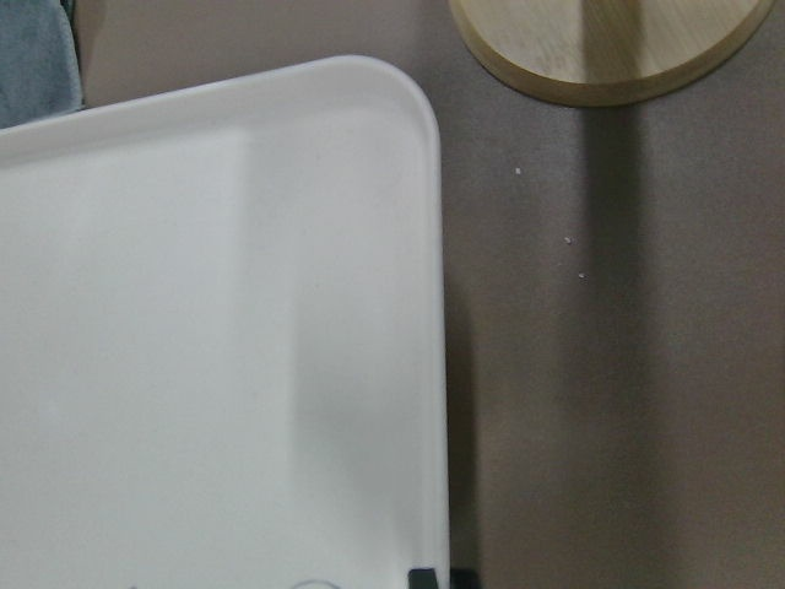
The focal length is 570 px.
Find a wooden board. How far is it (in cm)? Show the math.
Position in the image: (568, 52)
Edges: (472, 52), (734, 52)
Span in pixels = 734 - 472 = 262 px
Physical span ≈ 11.4 cm
Depth = focal length * physical span / span in pixels = 570 * 11.4 / 262 = 24.8 cm
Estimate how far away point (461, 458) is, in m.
0.254
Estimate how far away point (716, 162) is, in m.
0.243
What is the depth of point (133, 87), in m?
0.345
